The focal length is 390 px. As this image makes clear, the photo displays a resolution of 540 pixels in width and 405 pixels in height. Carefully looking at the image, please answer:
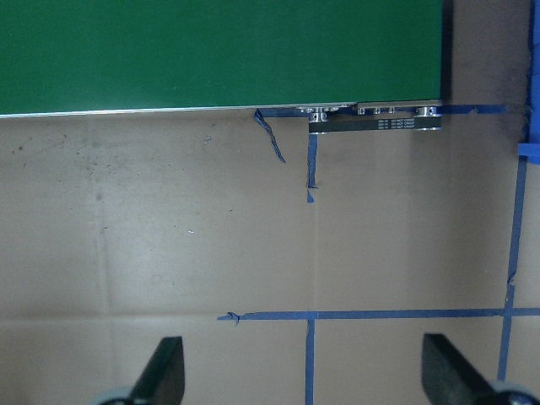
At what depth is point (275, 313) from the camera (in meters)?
0.476

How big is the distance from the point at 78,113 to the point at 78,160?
0.094 metres

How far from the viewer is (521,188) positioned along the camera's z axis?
45.0 centimetres

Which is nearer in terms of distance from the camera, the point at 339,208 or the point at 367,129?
the point at 367,129

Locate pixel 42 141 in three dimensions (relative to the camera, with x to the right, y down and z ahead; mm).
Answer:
(-259, -69, 442)

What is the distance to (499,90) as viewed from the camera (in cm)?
43.1

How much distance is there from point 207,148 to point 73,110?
13.9 cm

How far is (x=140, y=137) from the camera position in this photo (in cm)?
44.2

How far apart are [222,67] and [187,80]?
0.034 meters

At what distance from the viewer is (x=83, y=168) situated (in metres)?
0.447

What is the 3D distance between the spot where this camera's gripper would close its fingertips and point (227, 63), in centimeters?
27.8

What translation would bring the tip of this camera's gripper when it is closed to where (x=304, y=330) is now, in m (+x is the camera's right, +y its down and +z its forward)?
(0.028, 0.098, 0.319)

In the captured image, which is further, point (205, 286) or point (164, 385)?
point (205, 286)

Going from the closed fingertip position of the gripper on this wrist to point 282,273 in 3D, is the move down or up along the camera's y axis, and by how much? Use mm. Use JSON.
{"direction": "down", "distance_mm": 27}

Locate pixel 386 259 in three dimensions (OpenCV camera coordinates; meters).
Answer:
(0.136, 0.067, 0.464)

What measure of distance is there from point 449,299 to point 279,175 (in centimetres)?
25.3

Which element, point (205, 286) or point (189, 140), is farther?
point (205, 286)

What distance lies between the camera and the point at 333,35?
35.7 centimetres

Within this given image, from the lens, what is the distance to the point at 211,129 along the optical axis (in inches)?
17.32

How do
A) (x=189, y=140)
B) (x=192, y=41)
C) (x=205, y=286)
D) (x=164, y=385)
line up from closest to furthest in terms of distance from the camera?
(x=164, y=385) → (x=192, y=41) → (x=189, y=140) → (x=205, y=286)

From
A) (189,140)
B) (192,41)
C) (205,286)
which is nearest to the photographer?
(192,41)

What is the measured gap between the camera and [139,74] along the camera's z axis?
36.3 centimetres

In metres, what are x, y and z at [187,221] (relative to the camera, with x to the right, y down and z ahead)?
(-0.098, 0.022, 0.458)

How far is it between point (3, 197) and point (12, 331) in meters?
0.167

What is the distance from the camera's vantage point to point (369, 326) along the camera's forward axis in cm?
47.7

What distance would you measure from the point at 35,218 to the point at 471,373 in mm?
480

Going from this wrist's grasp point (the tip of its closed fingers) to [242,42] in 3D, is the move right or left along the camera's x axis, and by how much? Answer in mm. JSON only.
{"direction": "left", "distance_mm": 38}
